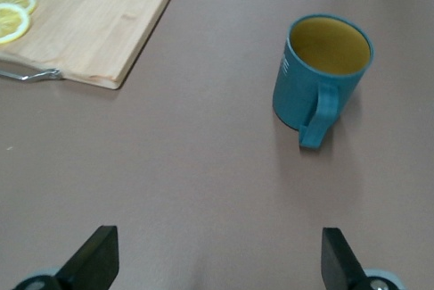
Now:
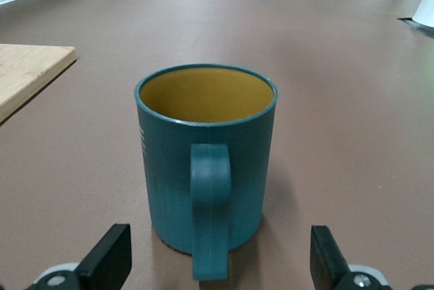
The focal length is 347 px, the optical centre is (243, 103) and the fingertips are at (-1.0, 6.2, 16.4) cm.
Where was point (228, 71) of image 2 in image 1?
[345, 24]
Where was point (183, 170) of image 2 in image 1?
[308, 93]
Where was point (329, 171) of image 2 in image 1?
[389, 91]
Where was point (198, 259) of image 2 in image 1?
[306, 136]
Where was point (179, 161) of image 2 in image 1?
[308, 89]
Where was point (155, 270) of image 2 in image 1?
[275, 133]
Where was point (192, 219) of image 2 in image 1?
[306, 116]
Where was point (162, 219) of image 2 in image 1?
[283, 109]
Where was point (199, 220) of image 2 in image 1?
[315, 120]
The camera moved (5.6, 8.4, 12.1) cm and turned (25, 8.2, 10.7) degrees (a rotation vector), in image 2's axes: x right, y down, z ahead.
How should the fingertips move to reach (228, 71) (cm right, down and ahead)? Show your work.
In image 1: (345, 24)
Lens distortion: small
Corrected for the turn = (345, 24) rotated by (-25, -8.2, -10.7) degrees = (290, 165)
Shift in y = 165 - 71 = 94 px
Pixels from centre = 165 - 103 = 62 px
Depth = (focal length * move down - pixels from centre * move ahead) / shift = (347 * 8.4 - 62 * 12.1) / 94 = (2914.8 - 750.2) / 94 = 2164.6 / 94 = 23.0 cm
Right of the camera = (x - centre x) * depth / focal length = (228 - 243) * 23.0 / 347 = -1.0 cm
Down from the camera = (y - centre y) * depth / focal length = (71 - 103) * 23.0 / 347 = -2.1 cm
Offset = (right, down, depth) - fingertips = (-1.0, -2.1, 23.0) - (-1.0, 6.2, 16.4) = (0.0, -8.3, 6.6) cm
Is that point where the fingertips would close? no
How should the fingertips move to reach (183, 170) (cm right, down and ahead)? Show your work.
In image 1: (308, 93)
Lens distortion: small
Corrected for the turn = (308, 93) rotated by (-25, -8.2, -10.7) degrees = (272, 242)
Shift in x = 272 - 183 = 89 px
Pixels from centre = 272 - 243 = 29 px
Depth = (focal length * move right - pixels from centre * move ahead) / shift = (347 * 5.6 - 29 * 12.1) / 89 = (1943.2 - 350.9) / 89 = 1592.3 / 89 = 17.9 cm
Right of the camera = (x - centre x) * depth / focal length = (183 - 243) * 17.9 / 347 = -3.1 cm
Down from the camera = (y - centre y) * depth / focal length = (170 - 103) * 17.9 / 347 = 3.5 cm
Offset = (right, down, depth) - fingertips = (-3.1, 3.5, 17.9) - (-1.0, 6.2, 16.4) = (-2.1, -2.7, 1.5) cm
Is that point where the fingertips would close? no
